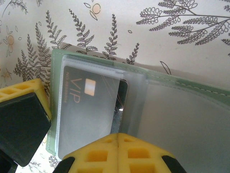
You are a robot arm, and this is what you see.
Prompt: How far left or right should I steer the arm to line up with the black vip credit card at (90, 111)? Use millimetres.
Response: Approximately 21 millimetres left.

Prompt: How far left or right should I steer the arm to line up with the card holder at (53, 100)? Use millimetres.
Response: Approximately 60 millimetres left.

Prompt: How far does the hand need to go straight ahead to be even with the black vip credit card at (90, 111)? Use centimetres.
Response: Still 2.1 centimetres.

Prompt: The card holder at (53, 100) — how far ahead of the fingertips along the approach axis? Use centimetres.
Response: Estimated 4.6 centimetres.

